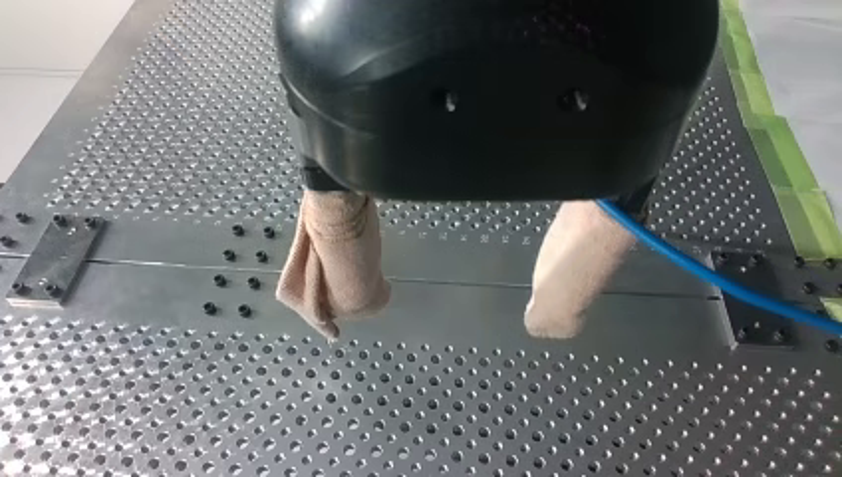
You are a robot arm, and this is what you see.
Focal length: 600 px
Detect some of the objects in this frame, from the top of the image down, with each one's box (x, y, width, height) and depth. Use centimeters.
- green tape: [721, 0, 121, 260], 59.7 cm
- black metal plate: [6, 215, 97, 91], 54.1 cm

